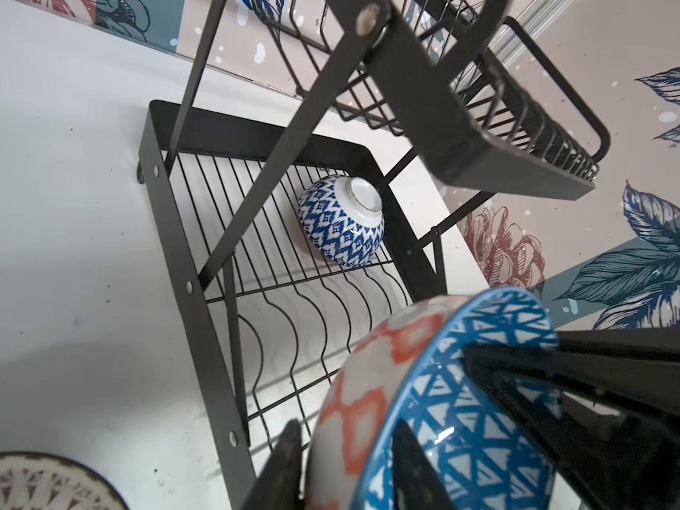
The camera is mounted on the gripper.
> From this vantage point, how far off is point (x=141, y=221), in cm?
~27.6cm
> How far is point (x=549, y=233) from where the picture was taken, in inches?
~23.9in
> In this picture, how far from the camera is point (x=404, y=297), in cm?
~40.5cm
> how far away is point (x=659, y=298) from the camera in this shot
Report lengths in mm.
~492mm
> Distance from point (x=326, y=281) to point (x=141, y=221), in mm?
~180mm
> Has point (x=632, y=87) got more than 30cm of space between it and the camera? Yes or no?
yes
